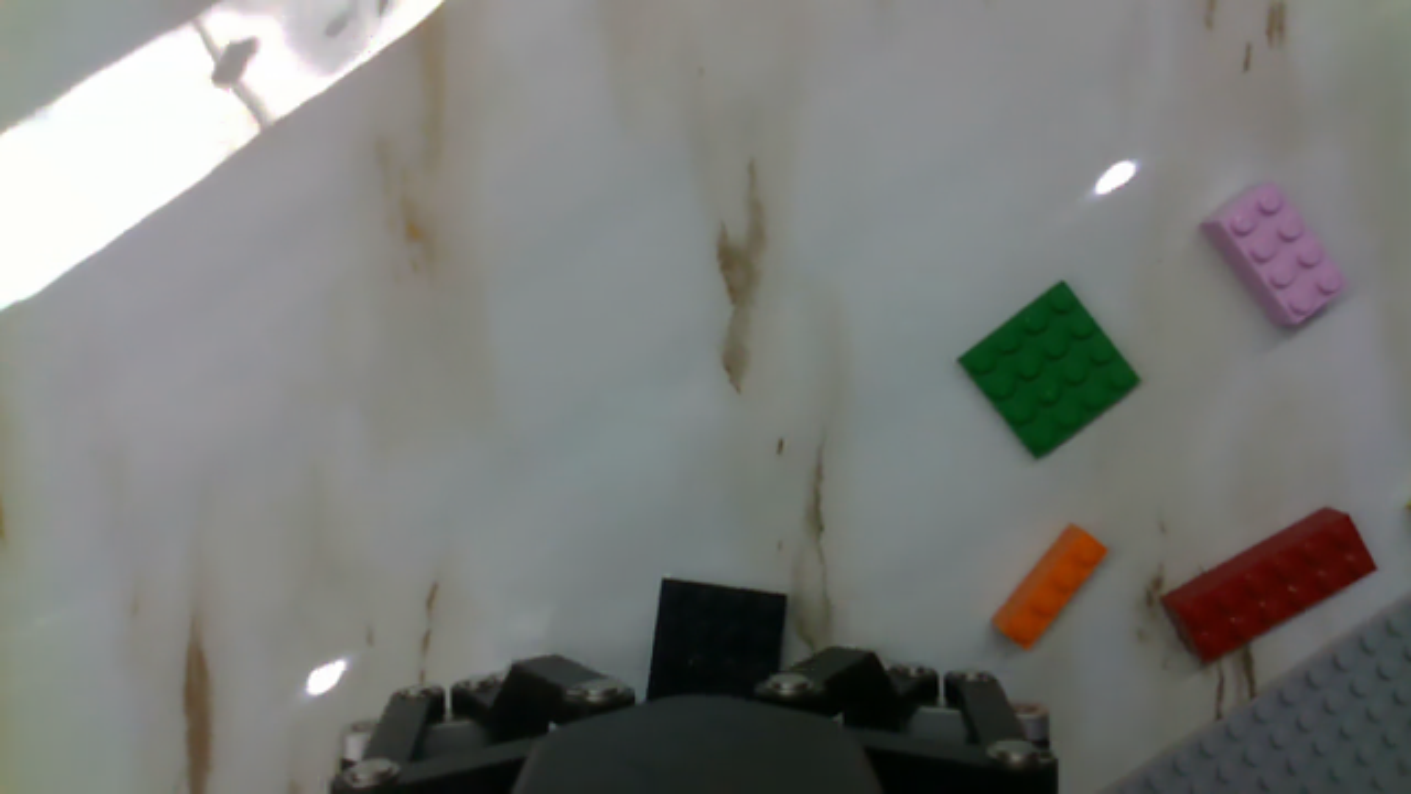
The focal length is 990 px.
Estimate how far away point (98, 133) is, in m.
0.247
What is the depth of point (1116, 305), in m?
0.249
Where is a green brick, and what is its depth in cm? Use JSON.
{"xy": [1050, 369], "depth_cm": 24.6}
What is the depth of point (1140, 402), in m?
0.250
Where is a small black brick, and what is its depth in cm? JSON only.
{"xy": [717, 636], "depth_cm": 24.6}
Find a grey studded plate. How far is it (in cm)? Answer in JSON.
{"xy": [1323, 717], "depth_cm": 25.3}
